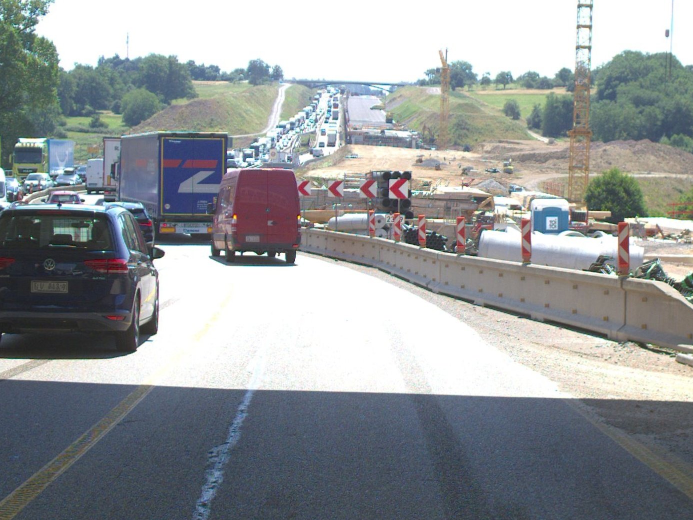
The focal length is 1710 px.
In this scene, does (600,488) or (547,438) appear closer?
(600,488)

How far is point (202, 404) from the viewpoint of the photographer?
1416cm

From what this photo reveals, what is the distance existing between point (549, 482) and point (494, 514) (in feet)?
3.85

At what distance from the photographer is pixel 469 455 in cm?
1125

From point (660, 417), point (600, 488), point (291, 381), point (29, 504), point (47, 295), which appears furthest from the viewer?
point (47, 295)

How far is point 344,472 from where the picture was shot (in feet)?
34.5

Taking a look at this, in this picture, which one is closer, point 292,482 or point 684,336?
point 292,482

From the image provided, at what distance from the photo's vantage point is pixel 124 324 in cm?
1793

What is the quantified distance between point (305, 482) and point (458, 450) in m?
1.76

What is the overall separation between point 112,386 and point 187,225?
48083mm

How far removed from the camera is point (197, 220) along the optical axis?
208ft

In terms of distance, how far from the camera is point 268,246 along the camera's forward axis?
4673 centimetres

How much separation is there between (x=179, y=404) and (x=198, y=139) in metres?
49.2

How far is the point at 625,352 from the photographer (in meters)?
20.0

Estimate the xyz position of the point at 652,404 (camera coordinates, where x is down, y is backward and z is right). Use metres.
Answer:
(1.21, -14.47, 2.59)

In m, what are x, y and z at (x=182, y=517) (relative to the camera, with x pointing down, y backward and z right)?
(1.32, -8.88, -0.85)

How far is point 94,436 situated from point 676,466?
4.01m

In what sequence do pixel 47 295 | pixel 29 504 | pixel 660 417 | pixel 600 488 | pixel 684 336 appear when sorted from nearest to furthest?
pixel 29 504 < pixel 600 488 < pixel 660 417 < pixel 47 295 < pixel 684 336

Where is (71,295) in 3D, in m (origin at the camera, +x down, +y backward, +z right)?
(0.36, -17.73, -2.83)

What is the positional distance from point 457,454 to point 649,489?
1.74 meters

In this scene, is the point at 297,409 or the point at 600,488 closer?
the point at 600,488

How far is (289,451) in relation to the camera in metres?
11.3

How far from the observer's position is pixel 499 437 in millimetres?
12319
